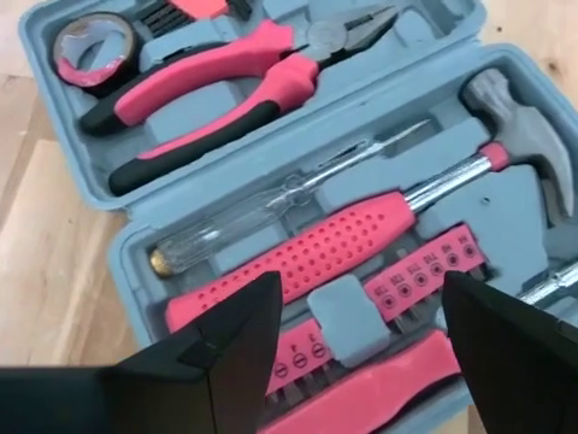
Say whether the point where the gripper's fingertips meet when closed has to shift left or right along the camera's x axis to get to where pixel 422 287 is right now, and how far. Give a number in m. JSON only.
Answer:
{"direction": "right", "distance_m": 0.031}

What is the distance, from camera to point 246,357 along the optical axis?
74 millimetres

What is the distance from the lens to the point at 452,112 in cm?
17.2

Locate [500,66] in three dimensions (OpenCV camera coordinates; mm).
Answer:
(97, -69, 170)

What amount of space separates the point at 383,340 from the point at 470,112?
0.357 ft

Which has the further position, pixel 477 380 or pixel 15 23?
pixel 15 23

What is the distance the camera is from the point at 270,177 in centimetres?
16.8

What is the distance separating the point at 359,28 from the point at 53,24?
15.3cm

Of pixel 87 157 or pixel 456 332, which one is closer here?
pixel 456 332

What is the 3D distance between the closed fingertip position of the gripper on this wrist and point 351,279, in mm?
45

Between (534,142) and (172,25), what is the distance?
180mm

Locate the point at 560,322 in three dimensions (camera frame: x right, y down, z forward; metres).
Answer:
(0.051, 0.020, 0.069)

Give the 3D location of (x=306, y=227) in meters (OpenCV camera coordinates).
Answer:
(0.008, 0.004, 0.166)

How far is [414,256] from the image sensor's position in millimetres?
149

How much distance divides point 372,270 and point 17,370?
0.437 feet

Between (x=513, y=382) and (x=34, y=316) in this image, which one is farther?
(x=34, y=316)

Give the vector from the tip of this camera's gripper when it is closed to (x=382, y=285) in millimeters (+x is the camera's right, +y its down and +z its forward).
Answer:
(15, 7, 41)

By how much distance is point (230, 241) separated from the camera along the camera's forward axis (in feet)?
0.551

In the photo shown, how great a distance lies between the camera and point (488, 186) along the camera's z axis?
0.505 ft

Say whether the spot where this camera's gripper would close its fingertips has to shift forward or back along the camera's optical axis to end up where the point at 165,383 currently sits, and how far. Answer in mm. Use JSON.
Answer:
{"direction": "back", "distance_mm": 62}

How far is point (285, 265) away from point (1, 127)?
6.82 inches

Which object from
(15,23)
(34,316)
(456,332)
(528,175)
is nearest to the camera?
(456,332)

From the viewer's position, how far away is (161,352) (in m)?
0.063

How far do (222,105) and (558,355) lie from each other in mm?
168

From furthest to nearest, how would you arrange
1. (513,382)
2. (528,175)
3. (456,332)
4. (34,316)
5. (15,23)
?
(15,23), (34,316), (528,175), (456,332), (513,382)

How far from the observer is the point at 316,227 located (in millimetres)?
158

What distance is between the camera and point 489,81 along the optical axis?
0.167 meters
